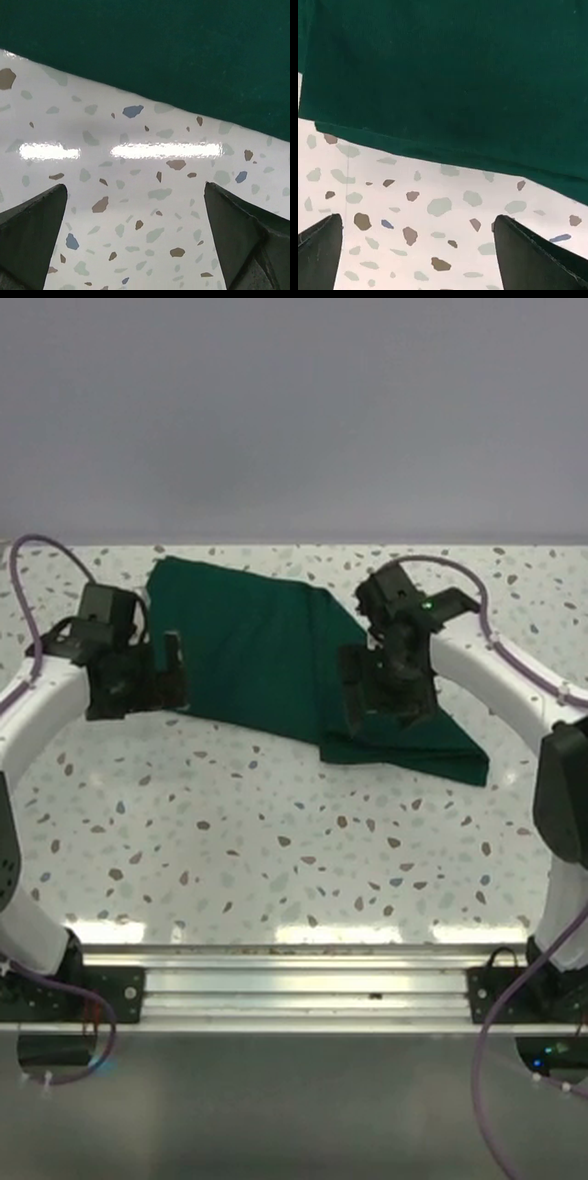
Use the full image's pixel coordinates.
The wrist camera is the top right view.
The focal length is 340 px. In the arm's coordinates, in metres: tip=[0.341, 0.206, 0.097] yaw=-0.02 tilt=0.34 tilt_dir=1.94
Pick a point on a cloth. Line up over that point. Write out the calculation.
Cloth: pixel (499, 72)
Going straight down, the gripper lands at: (432, 151)
Error right in the picture ≈ 0.034 m
Error up in the picture ≈ 0.050 m
Picture right, in the arm's axes = (cos(yaw), sin(yaw)) = (cos(-0.02), sin(-0.02)) = (1.000, -0.020)
Picture up, in the arm's axes = (-sin(yaw), cos(yaw)) = (0.020, 1.000)
Move = error right · picture right + error up · picture up = 0.034 · (1.000, -0.020) + 0.050 · (0.020, 1.000) = (0.035, 0.049) m
New position = tip + move = (0.341, 0.206) + (0.035, 0.049) = (0.376, 0.255) m
Distance to move = √(0.035² + 0.049²) = 0.060 m
Lined up before moving (within 0.02 m)? 0.060 ≥ 0.02, so no
